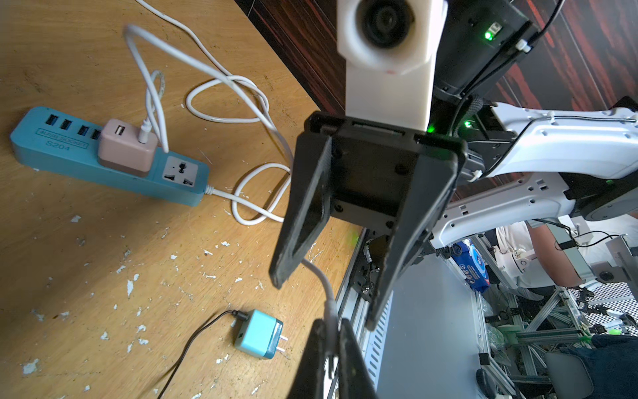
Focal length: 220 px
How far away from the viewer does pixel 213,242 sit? Around 299 mm
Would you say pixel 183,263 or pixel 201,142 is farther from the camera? Pixel 201,142
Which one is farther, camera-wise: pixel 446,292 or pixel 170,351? Pixel 446,292
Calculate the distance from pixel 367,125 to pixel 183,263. Around 261 mm
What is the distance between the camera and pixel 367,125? Around 132 mm
